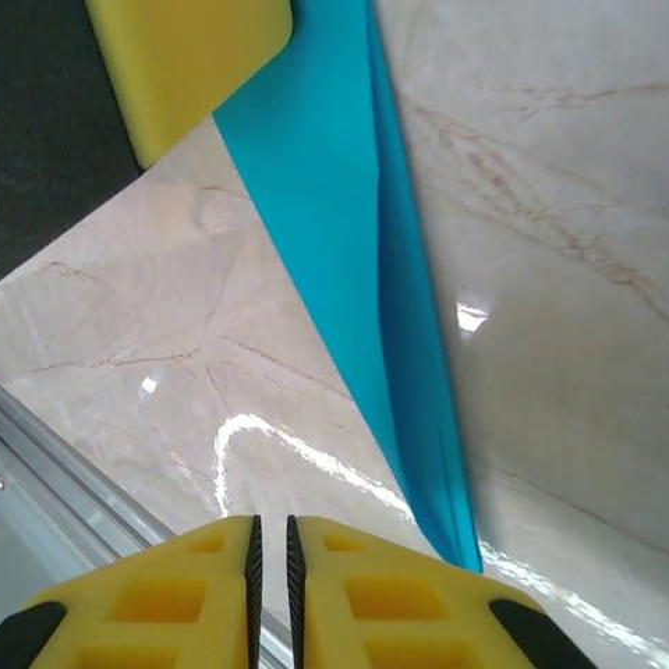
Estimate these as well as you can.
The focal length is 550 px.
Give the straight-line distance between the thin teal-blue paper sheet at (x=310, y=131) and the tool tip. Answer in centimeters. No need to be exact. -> 7 centimeters
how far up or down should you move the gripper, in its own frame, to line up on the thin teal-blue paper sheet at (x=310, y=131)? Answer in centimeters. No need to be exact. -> 6 centimeters up
